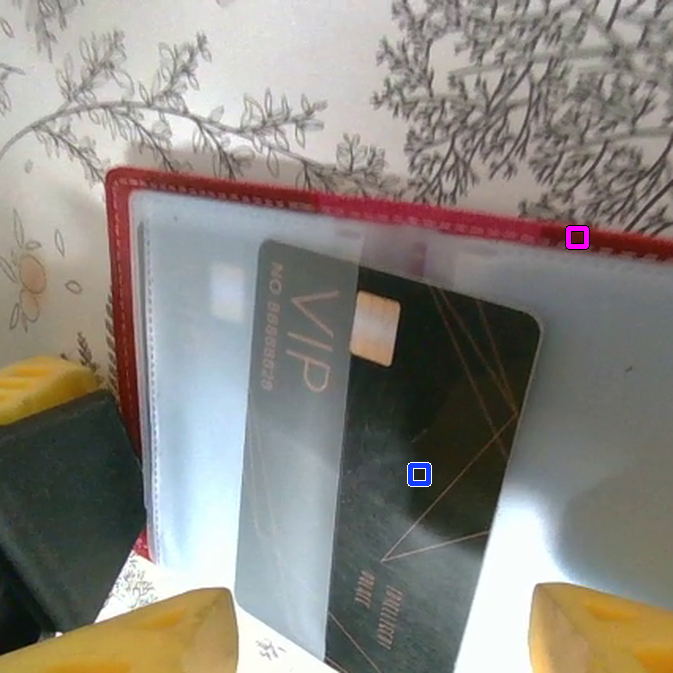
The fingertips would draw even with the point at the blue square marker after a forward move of 2.3 cm.
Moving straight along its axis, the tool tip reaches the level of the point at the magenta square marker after 2.4 cm.
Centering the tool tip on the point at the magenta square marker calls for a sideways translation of 2.9 cm right.
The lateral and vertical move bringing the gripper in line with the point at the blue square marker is 0.7 cm right and 1.0 cm up.
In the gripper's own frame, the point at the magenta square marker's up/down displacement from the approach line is 5.2 cm up.
